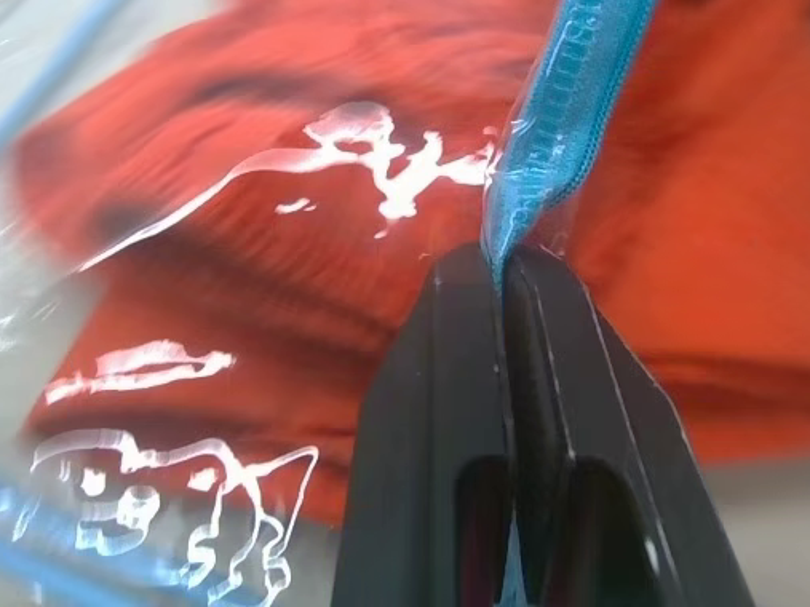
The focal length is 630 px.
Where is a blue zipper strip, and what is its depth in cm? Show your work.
Position in the image: (588, 63)
Endpoints: (549, 41), (629, 73)
Size in the image = sqrt((629 - 549)**2 + (73 - 41)**2) = 86 px
True size ~ 1.3 cm
Depth = focal length * true size / size in the image = 630 * 1.3 / 86 = 9.5 cm
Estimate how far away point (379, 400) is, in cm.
6.3
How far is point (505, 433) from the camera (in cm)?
5.9
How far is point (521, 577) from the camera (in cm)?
6.5
